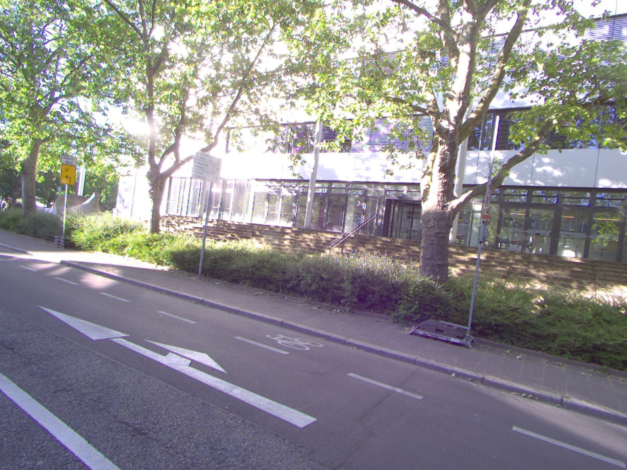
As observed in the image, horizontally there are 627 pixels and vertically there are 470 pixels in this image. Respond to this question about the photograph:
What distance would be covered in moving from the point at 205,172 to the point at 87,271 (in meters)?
4.40

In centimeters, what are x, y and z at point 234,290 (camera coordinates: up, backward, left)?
(-142, -1026, 209)

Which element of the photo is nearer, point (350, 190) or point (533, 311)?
point (533, 311)

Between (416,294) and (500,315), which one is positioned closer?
(500,315)

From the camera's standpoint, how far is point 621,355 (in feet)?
21.1

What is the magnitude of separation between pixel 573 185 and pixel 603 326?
1274 centimetres

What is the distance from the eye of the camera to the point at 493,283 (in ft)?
30.6

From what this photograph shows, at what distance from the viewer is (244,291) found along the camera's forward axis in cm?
1027

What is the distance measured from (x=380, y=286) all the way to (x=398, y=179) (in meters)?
14.4

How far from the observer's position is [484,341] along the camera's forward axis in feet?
24.0

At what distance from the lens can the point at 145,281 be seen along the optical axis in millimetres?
10243

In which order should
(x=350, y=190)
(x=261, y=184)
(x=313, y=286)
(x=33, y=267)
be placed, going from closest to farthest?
(x=313, y=286) < (x=33, y=267) < (x=350, y=190) < (x=261, y=184)

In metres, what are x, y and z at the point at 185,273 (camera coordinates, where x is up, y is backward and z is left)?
(-1.13, -11.85, 3.91)

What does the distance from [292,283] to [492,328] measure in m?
4.66

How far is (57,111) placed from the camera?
56.5ft

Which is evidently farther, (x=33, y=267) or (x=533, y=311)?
(x=33, y=267)

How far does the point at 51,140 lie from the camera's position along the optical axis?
20.2 meters

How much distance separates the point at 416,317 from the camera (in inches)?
316

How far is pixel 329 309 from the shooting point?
9118 mm

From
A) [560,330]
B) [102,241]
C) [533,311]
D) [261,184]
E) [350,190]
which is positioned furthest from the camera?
[261,184]

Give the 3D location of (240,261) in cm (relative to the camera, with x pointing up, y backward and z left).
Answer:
(-76, -1159, 220)

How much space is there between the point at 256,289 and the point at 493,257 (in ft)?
31.3

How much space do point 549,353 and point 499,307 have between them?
3.84 feet
